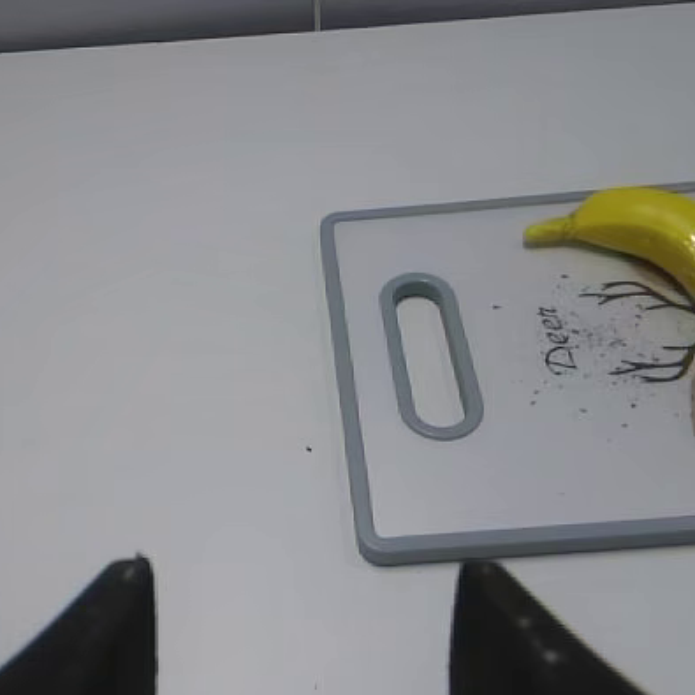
### For alignment with the cutting board at (x=565, y=530), what lateral step should the arm take?
A: 11.6 cm to the left
B: 11.6 cm to the right
B

